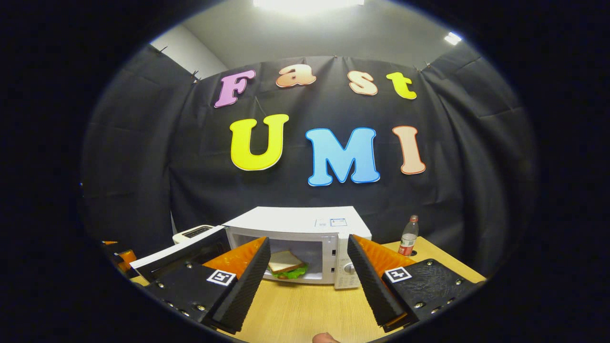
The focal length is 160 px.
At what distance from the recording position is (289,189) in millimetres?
682

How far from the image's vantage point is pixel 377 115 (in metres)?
0.68

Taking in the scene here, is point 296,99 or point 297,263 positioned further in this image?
point 296,99

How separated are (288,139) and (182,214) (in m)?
0.85

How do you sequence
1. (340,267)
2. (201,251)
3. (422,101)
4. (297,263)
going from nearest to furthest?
(201,251)
(340,267)
(297,263)
(422,101)

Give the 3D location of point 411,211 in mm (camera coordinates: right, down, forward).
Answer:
(536, 212, 627)

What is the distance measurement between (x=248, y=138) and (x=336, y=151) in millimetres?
436

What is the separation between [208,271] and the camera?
60mm

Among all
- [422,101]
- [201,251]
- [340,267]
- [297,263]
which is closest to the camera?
[201,251]

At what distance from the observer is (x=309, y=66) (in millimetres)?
736

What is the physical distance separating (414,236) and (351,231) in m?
0.32

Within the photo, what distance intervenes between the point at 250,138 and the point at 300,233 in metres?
0.58

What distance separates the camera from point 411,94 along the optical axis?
2.203ft

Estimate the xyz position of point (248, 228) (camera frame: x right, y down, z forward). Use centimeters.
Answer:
(-15.4, 16.3, 36.1)

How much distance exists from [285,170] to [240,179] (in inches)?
9.17

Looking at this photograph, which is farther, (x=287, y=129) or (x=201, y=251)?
(x=287, y=129)

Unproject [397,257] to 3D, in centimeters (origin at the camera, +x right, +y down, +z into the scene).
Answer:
(6.9, 7.2, 8.5)

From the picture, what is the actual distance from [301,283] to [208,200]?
2.187ft

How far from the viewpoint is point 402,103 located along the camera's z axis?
676mm

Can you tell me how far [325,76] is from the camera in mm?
721

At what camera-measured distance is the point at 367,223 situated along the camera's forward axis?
64.8cm

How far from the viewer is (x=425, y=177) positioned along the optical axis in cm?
63.1

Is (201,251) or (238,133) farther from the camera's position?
(238,133)
